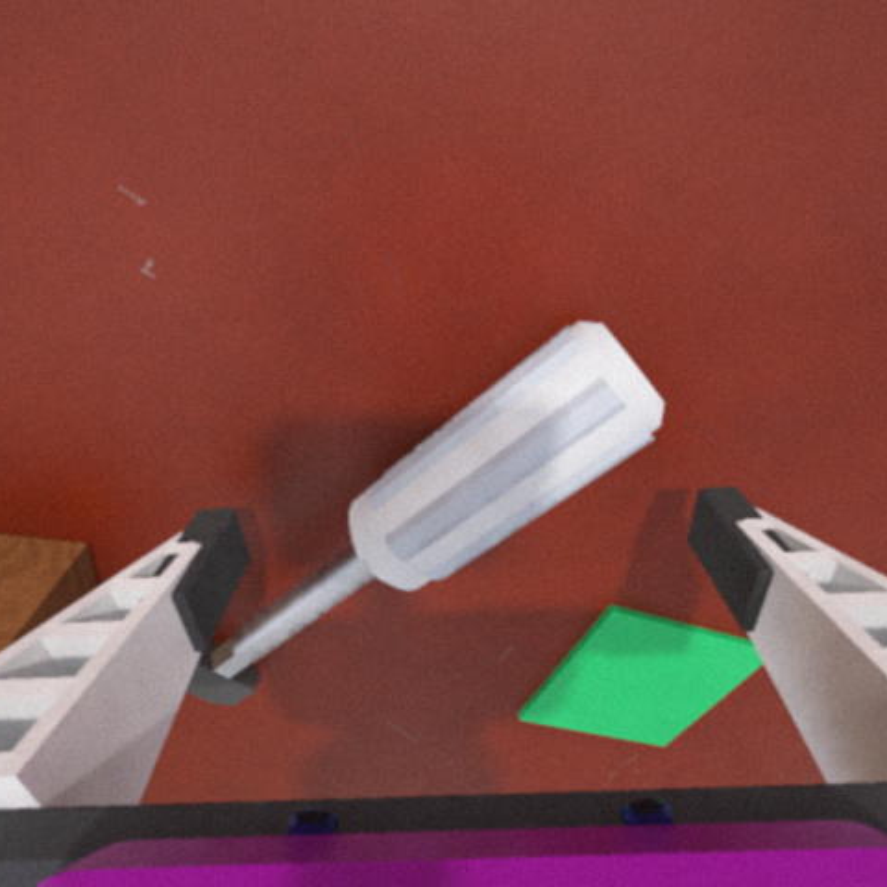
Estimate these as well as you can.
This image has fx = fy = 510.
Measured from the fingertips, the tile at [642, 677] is 100 millimetres away.
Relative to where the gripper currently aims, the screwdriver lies 1 millimetre to the right and 21 millimetres up.
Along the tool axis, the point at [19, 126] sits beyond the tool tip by 5 millimetres.
